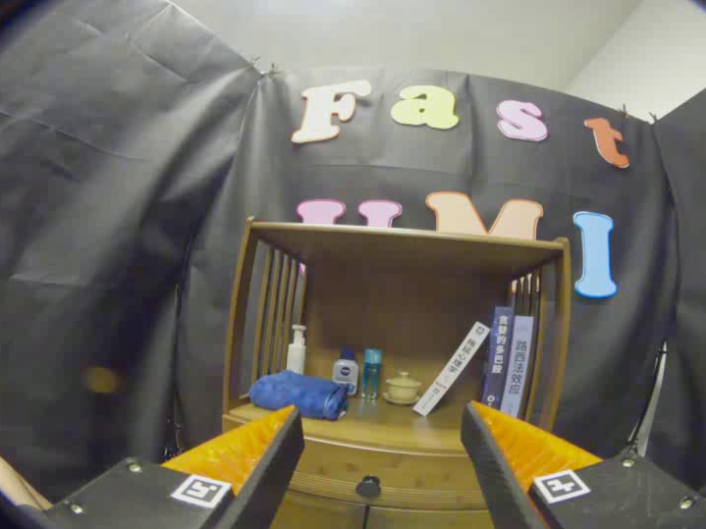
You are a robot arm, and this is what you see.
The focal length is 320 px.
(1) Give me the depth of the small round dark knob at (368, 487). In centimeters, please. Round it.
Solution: 36 centimeters.
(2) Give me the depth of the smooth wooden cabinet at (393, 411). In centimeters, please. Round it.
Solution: 62 centimeters.
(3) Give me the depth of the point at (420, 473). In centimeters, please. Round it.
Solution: 38 centimeters.
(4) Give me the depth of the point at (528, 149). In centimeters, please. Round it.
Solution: 96 centimeters.
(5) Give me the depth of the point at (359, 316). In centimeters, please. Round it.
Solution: 84 centimeters.
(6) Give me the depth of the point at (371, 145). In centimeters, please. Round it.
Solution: 105 centimeters.
